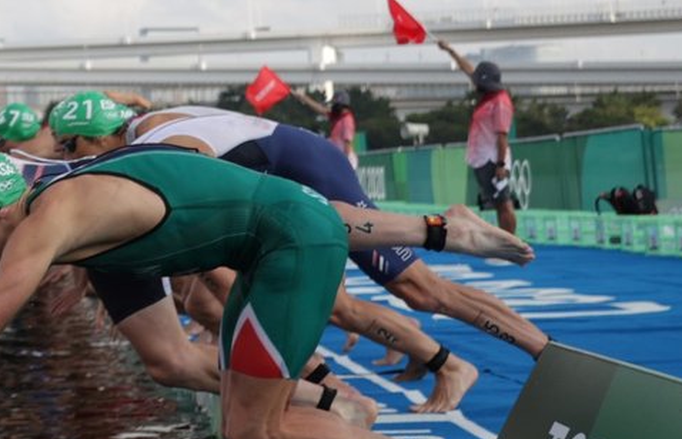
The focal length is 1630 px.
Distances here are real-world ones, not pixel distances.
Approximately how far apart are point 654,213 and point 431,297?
16.4 metres

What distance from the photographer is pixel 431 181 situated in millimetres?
35077

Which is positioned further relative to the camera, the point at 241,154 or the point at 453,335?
the point at 453,335

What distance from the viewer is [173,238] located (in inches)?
222

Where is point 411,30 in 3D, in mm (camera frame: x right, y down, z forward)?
(1054, -2838, 24756)

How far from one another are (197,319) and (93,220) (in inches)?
164

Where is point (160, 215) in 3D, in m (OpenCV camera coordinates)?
(-0.62, -0.01, 5.57)

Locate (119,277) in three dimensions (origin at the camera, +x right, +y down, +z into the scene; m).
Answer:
(-0.98, 0.25, 7.16)

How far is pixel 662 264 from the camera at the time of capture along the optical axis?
19527mm

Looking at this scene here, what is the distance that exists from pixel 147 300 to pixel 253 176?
181 cm

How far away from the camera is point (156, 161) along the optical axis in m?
5.69

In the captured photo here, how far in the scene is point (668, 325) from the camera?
12498 millimetres

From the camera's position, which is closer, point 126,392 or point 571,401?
point 571,401

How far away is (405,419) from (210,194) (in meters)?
3.20

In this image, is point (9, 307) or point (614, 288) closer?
point (9, 307)

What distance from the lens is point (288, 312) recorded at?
5.59 metres

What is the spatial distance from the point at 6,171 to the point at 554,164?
77.8ft

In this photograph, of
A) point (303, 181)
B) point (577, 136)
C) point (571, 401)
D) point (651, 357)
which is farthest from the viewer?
point (577, 136)

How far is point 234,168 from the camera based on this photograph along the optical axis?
579 cm

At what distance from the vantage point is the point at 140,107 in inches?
467

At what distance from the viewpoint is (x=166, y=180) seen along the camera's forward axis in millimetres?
5607

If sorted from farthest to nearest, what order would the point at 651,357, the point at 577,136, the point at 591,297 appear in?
1. the point at 577,136
2. the point at 591,297
3. the point at 651,357

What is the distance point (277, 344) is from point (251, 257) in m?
0.37
